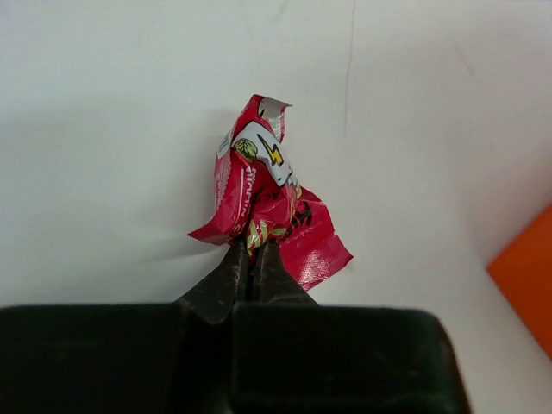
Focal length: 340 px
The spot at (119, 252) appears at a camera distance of 5.5 inches.
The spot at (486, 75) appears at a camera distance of 9.2 inches.
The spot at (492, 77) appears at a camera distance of 9.3 inches.
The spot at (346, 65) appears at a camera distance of 8.0 inches.
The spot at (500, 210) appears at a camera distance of 8.0 inches.
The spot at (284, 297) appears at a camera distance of 3.3 inches.
